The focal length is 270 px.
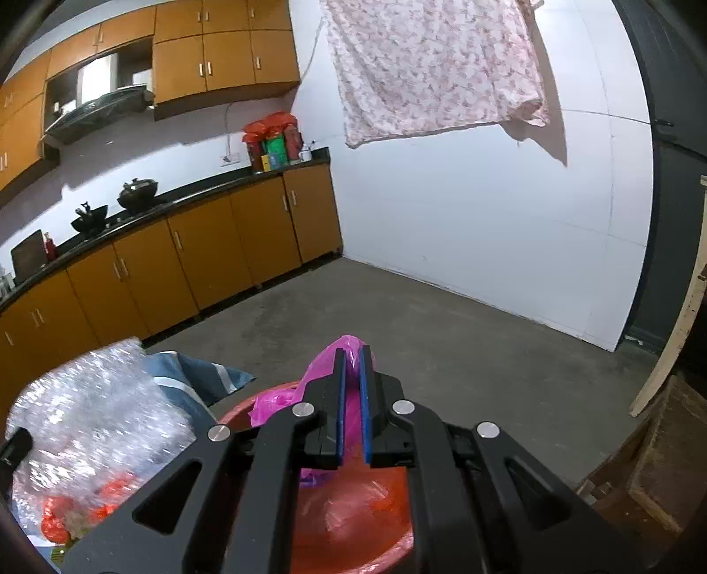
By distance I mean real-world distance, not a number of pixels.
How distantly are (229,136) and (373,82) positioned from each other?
1230mm

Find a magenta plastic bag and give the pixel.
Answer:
(318, 375)

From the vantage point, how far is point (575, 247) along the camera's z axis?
788mm

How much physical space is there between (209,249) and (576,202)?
1.84 metres

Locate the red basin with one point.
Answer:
(354, 508)

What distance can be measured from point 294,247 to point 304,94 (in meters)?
1.19

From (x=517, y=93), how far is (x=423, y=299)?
1085 mm

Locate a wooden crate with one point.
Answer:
(663, 464)

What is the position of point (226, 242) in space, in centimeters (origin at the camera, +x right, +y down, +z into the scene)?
(-76.9, -27.6, 151.4)

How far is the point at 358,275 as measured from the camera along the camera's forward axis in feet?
5.84

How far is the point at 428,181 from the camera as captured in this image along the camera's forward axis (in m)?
1.23

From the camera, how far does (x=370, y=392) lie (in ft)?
0.30

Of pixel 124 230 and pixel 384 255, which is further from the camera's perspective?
pixel 384 255

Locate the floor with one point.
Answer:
(442,336)

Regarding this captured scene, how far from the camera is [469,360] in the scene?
37.66 inches

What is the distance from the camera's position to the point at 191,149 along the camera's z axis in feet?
5.24

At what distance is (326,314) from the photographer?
1.42 metres

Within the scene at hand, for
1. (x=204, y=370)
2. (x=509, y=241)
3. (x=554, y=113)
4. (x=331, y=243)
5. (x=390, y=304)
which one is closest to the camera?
(x=204, y=370)

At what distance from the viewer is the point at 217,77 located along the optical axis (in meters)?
1.24

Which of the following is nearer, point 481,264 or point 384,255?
point 481,264

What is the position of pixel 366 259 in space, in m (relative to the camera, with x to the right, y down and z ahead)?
(0.087, -0.199, 1.918)
